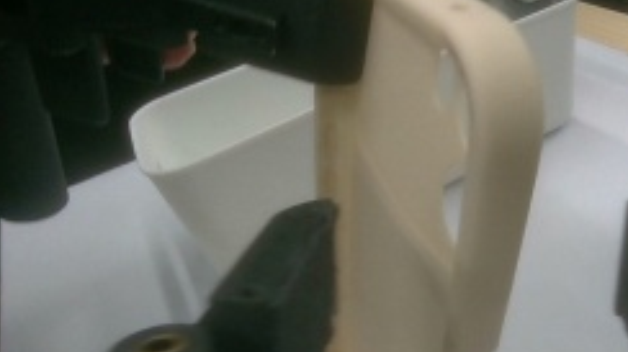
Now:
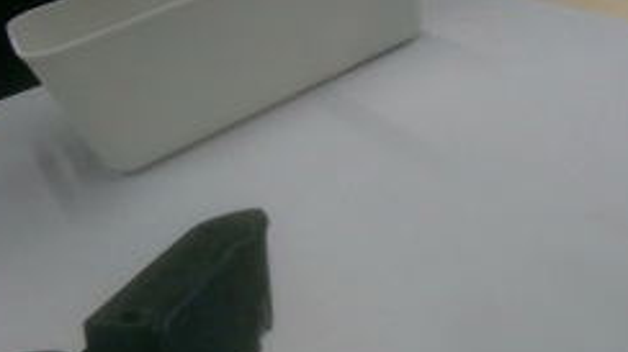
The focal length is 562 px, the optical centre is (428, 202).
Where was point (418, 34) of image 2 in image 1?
[568, 121]
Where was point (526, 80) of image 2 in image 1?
out of view
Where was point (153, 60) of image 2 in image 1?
[281, 172]
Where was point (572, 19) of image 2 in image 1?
out of view
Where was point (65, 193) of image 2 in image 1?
[177, 305]
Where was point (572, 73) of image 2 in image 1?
out of view
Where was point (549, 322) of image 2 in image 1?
out of view
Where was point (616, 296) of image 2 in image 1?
out of view
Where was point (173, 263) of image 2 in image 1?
on the gripper
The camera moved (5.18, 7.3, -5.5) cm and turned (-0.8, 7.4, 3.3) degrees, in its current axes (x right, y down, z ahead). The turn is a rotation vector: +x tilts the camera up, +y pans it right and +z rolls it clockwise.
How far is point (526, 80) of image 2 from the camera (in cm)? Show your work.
Match in image 1: out of view, so can't triangulate
Depth ≈ 39.1 cm
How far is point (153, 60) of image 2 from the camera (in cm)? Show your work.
Match in image 1: (281, 172)
Lens distortion: small
Without the rotation = (281, 172) rotated by (0.8, -7.4, -3.3) degrees = (198, 174)
Disparity in y = 174 − 60 = 114 px
Pixels from centre = 174 − 202 = -28 px
Depth = (focal length × move down − pixels from centre × move ahead) ÷ disparity = (562 × 7.3 − (-28) × (-5.5)) ÷ 114 = (4102.6 − 154) ÷ 114 = 3948.6 ÷ 114 = 34.6 cm
